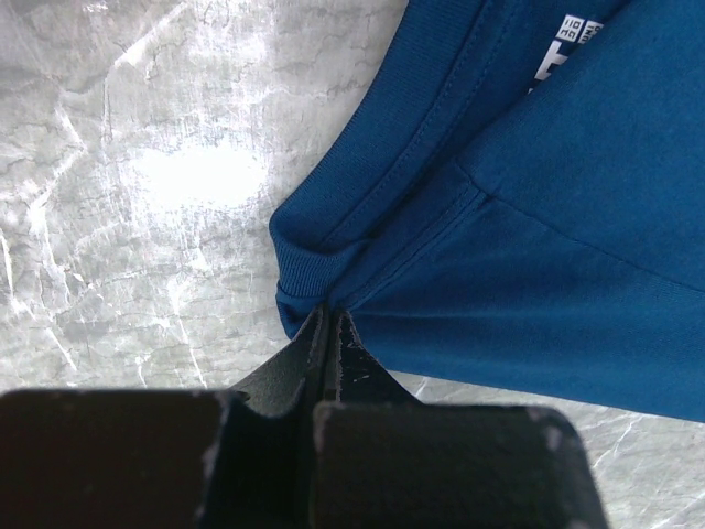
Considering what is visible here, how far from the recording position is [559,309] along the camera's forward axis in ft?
0.503

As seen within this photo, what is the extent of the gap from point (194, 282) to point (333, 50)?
8.6 centimetres

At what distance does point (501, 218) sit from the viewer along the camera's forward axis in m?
0.138

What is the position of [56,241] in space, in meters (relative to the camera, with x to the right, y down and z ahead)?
(-0.094, -0.008, 0.137)

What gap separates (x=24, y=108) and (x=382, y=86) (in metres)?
0.098

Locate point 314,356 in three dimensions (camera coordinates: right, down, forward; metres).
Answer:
(-0.008, 0.021, 0.099)

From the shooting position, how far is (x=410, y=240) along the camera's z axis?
140mm

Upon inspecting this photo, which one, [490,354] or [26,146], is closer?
[26,146]

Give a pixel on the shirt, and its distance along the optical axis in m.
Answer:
[529, 222], 0.140 m

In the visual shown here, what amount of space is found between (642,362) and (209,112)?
0.588 ft

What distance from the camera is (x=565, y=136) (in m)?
0.125

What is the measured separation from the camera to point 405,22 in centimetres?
11.0

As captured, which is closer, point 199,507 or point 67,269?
point 199,507

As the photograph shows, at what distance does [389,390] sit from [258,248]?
77 millimetres

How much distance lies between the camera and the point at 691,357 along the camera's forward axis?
0.544ft

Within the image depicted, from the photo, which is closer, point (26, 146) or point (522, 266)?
point (26, 146)

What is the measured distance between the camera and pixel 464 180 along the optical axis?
0.431 feet

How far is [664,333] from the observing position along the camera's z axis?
0.529 feet
